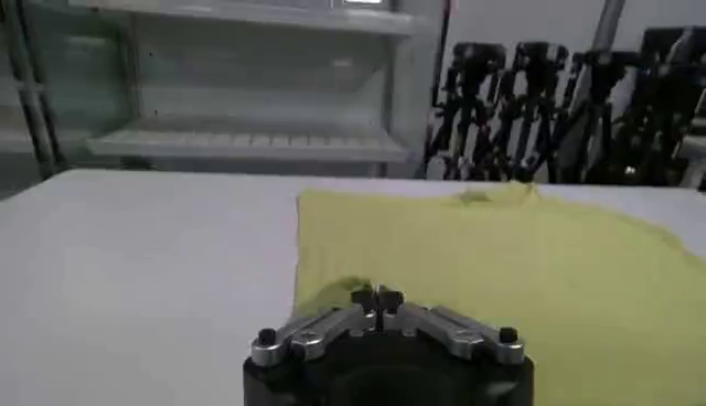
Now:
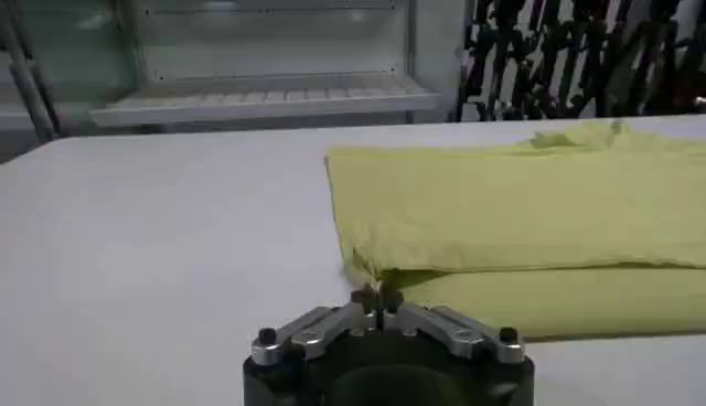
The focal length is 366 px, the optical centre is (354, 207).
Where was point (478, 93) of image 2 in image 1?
[446, 147]
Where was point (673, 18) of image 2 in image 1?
[608, 100]
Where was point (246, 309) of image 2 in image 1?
[227, 314]
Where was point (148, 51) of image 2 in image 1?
[146, 88]
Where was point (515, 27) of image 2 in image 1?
[477, 96]
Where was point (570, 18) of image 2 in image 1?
[524, 93]
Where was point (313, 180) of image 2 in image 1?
[287, 220]
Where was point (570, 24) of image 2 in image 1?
[524, 98]
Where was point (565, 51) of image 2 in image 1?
[520, 120]
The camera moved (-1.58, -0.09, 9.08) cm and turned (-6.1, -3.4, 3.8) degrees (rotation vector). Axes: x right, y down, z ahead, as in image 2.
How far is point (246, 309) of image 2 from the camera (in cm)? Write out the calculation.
Match in image 1: (227, 314)
Lens distortion: small
Corrected for the turn = (227, 314) rotated by (6.1, 3.4, -3.8) degrees = (260, 278)
Shift in y = 278 - 309 = -31 px
Pixels from centre = 278 - 207 = 71 px
Depth = (focal length × move down - pixels from centre × move ahead) / shift = (366 × (-0.09) - 71 × 9.08) / (-31) = (-32.94 - 644.68) / (-31) = -677.62 / (-31) = 21.9 cm
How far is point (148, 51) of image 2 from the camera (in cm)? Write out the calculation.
Match in image 1: (146, 88)
Lens distortion: small
Corrected for the turn = (146, 88) rotated by (6.1, 3.4, -3.8) degrees = (158, 62)
Shift in y = 62 - 51 = 11 px
Pixels from centre = 62 - 207 = -145 px
Depth = (focal length × move down - pixels from centre × move ahead) / shift = (366 × (-0.09) - (-145) × 9.08) / 11 = (-32.94 - (-1316.6)) / 11 = 1283.66 / 11 = 116.7 cm
